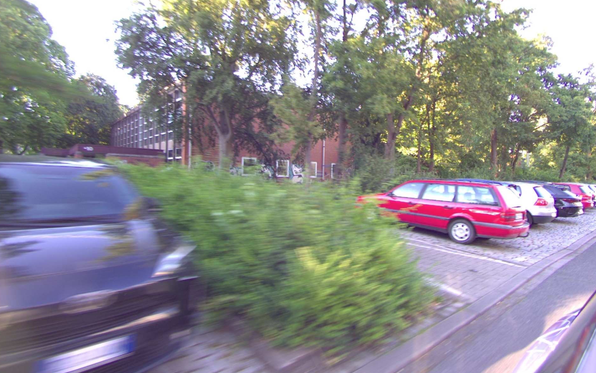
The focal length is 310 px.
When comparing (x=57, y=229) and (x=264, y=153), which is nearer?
(x=57, y=229)

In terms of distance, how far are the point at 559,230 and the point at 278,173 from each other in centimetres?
1928

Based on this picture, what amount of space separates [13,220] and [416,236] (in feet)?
25.0

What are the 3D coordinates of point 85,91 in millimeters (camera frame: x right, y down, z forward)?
(-3661, -1575, 5364)

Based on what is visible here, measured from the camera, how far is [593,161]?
36.1 metres

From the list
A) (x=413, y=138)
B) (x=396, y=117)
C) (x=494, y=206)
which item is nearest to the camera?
(x=494, y=206)

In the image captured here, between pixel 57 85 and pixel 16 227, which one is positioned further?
pixel 57 85

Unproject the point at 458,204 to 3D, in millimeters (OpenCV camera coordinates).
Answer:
(3831, 411, 7532)

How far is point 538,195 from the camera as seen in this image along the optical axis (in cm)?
1027

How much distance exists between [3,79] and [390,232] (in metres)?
8.45

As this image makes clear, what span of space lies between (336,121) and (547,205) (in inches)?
298

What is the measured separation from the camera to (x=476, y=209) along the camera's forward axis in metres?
7.20

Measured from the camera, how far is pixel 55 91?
220 inches

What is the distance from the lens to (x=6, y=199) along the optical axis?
3212 mm

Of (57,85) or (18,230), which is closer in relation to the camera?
(18,230)

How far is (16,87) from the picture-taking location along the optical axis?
5667 millimetres

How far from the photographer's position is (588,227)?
11.0 metres

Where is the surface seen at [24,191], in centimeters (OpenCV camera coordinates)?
(-337, 5, 384)

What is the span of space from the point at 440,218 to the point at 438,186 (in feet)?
2.71

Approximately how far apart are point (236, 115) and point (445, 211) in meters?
17.5

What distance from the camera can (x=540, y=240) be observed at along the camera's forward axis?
27.3 ft

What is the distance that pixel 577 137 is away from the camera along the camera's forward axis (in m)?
20.8

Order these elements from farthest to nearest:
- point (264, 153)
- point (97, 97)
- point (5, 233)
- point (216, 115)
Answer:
1. point (264, 153)
2. point (216, 115)
3. point (97, 97)
4. point (5, 233)
